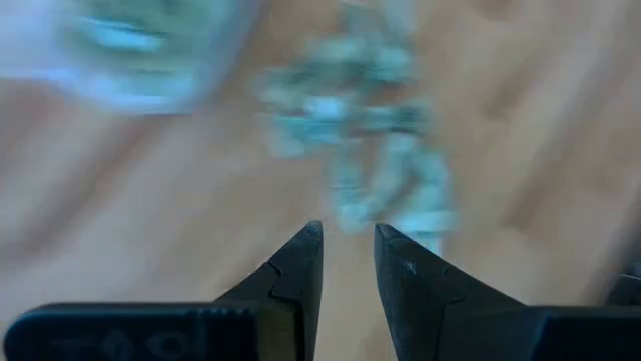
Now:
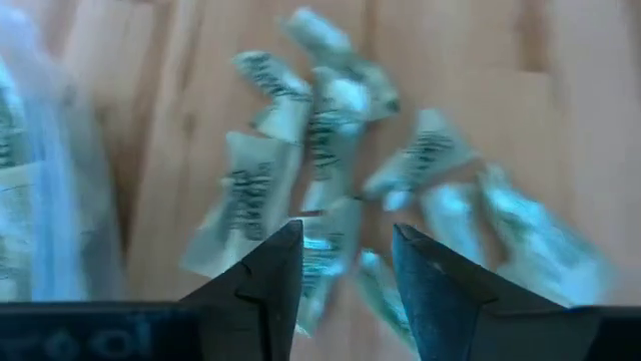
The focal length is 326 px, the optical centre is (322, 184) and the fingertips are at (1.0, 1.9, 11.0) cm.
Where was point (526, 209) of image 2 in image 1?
[438, 173]
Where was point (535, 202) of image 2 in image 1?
[447, 171]
